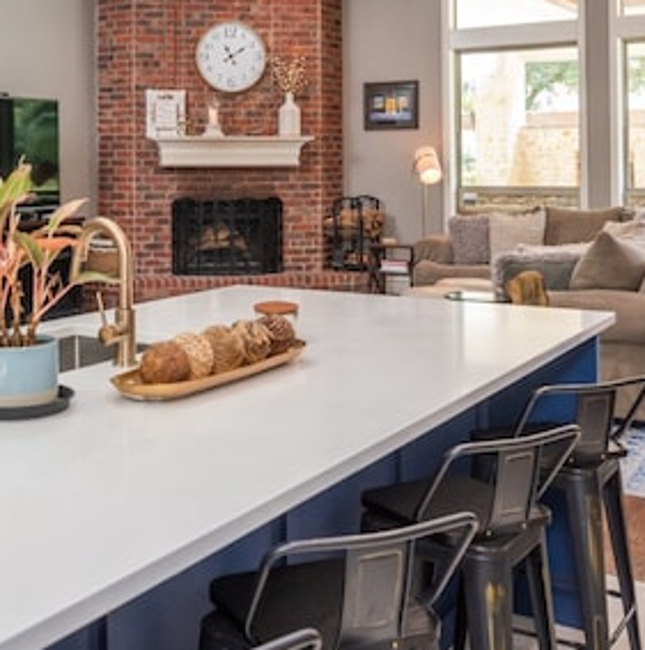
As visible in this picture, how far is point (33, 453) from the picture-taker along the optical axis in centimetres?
159

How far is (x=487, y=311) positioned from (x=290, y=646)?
2145mm

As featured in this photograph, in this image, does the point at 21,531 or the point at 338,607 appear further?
the point at 338,607

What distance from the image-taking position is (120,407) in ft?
6.33

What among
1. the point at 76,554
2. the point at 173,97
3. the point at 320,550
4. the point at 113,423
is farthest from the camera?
the point at 173,97

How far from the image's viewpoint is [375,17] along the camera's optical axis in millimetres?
9329

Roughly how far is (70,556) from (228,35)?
7.88m

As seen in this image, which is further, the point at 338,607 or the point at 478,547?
the point at 478,547

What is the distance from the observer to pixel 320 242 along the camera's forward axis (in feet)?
29.9

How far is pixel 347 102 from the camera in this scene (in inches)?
373

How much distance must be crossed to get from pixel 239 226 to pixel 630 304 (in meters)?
4.14

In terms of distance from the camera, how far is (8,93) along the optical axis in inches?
301

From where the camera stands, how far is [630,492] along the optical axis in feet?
15.0

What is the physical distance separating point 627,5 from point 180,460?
797 cm

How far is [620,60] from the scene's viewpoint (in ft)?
28.8

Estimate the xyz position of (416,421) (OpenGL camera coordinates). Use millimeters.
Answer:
(151, -160, -1873)

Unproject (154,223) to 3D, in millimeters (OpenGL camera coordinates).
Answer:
(-1281, 770, -8482)

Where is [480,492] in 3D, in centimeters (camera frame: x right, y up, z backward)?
(30, -32, -218)

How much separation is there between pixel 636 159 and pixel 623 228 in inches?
121

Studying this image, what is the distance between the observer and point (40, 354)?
1.83 m

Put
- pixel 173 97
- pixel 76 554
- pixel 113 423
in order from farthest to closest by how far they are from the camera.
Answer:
1. pixel 173 97
2. pixel 113 423
3. pixel 76 554

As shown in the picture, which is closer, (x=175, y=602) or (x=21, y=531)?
(x=21, y=531)

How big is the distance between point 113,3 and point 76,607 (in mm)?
7903
